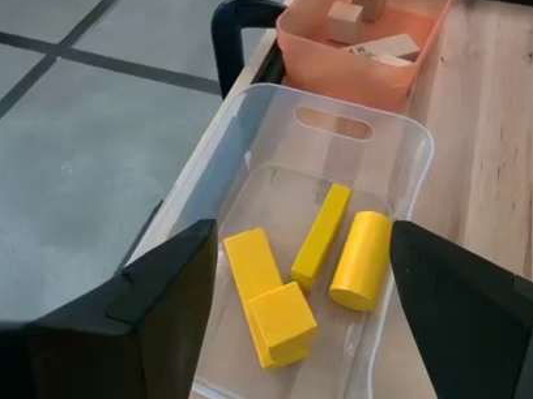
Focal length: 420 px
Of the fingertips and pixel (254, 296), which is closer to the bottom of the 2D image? pixel (254, 296)
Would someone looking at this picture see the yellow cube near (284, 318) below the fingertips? yes
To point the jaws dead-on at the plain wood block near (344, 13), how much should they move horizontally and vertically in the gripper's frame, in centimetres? right: 6 centimetres, up: 6 centimetres
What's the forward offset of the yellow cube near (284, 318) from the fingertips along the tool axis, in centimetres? approximately 10 centimetres
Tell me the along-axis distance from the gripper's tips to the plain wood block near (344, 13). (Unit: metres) approximately 0.37 metres
